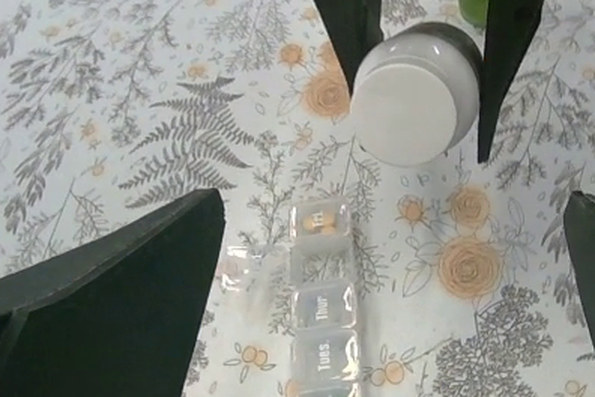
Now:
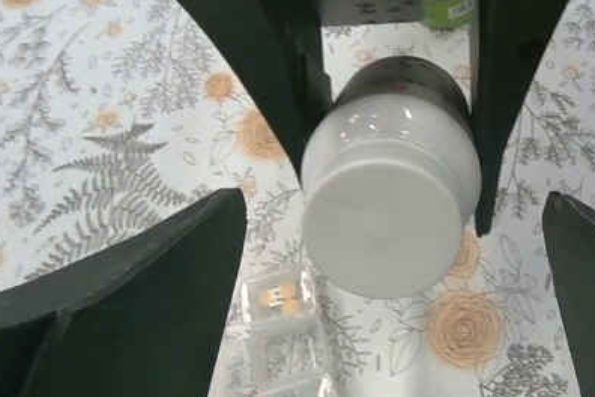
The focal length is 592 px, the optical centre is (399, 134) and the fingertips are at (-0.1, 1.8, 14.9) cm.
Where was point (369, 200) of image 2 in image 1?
[398, 95]
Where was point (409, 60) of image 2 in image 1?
[444, 24]
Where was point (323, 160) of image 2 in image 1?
[368, 69]
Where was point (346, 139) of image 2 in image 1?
[386, 56]
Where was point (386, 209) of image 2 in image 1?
[408, 103]
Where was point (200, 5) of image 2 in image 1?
out of view
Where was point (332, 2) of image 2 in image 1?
out of view
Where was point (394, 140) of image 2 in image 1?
[420, 58]
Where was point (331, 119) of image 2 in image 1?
[378, 47]
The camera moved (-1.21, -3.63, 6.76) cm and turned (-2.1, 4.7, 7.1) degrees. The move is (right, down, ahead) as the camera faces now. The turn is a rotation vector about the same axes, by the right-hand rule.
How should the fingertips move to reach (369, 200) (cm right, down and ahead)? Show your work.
In image 1: (398, 95)
Lens distortion: small
Corrected for the turn = (398, 95) rotated by (2.1, -4.7, -7.1) degrees = (343, 76)
Shift in y = 76 - 200 = -124 px
Pixels from centre = 76 - 134 = -58 px
Depth = (focal length * move down - pixels from centre * move ahead) / shift = (592 * (-3.63) - (-58) * 6.76) / (-124) = (-2148.96 - (-392.08)) / (-124) = -1756.88 / (-124) = 14.2 cm
Right of the camera = (x - centre x) * depth / focal length = (369 - 399) * 14.2 / 592 = -0.7 cm
Down from the camera = (y - centre y) * depth / focal length = (200 - 134) * 14.2 / 592 = 1.6 cm
From the fingertips = (right, down, depth) - fingertips = (-0.7, 1.6, 14.2) - (-0.1, 1.8, 14.9) = (-0.6, -0.2, -0.7) cm
Between the fingers? yes
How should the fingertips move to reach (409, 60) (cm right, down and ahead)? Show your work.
In image 1: (444, 24)
Lens distortion: small
Corrected for the turn = (444, 24) rotated by (2.1, -4.7, -7.1) degrees = (380, 0)
Shift in y = 0 - 60 = -60 px
Pixels from centre = 0 - 134 = -134 px
Depth = (focal length * move down - pixels from centre * move ahead) / shift = (592 * (-3.63) - (-134) * 6.76) / (-60) = (-2148.96 - (-905.84)) / (-60) = -1243.12 / (-60) = 20.7 cm
Right of the camera = (x - centre x) * depth / focal length = (409 - 399) * 20.7 / 592 = 0.3 cm
Down from the camera = (y - centre y) * depth / focal length = (60 - 134) * 20.7 / 592 = -2.6 cm
From the fingertips = (right, down, depth) - fingertips = (0.3, -2.6, 20.7) - (-0.1, 1.8, 14.9) = (0.4, -4.4, 5.8) cm
Between the fingers? no
